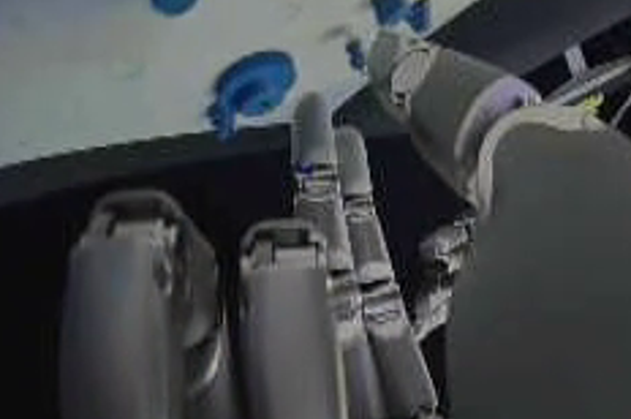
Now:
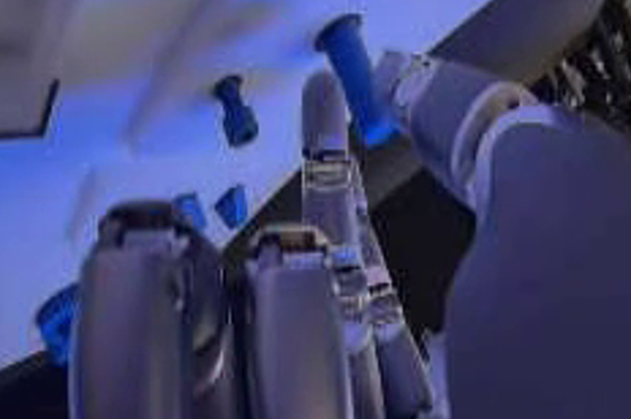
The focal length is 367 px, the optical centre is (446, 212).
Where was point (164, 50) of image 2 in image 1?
out of view
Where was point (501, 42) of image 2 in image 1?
out of view
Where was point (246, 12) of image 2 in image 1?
out of view
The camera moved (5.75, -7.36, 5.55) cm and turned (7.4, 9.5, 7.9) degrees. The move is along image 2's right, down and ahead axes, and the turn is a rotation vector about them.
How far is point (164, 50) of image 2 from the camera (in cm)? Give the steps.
Match in image 1: out of view, so can't triangulate
Estimated depth: about 9.3 cm
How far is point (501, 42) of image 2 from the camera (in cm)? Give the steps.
Match in image 1: out of view, so can't triangulate
Estimated depth: about 33.1 cm
